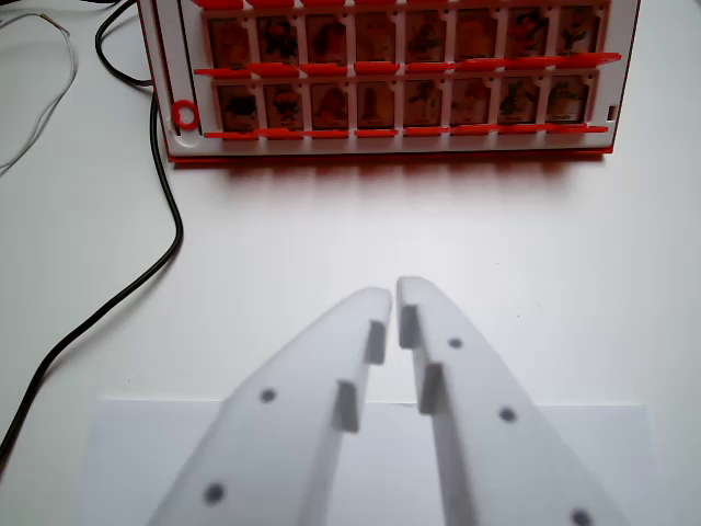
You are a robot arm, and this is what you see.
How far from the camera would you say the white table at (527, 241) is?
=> Approximately 24.3 cm.
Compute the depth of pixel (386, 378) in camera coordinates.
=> 21.2 cm or so.
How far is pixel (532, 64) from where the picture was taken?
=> About 23.7 cm.
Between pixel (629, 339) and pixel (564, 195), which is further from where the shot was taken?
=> It would be pixel (564, 195).
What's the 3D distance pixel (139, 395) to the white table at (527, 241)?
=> Close to 24.8 cm.
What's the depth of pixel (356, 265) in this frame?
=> The depth is 24.2 cm.
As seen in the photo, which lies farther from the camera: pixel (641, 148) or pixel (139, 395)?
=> I'd go with pixel (641, 148).
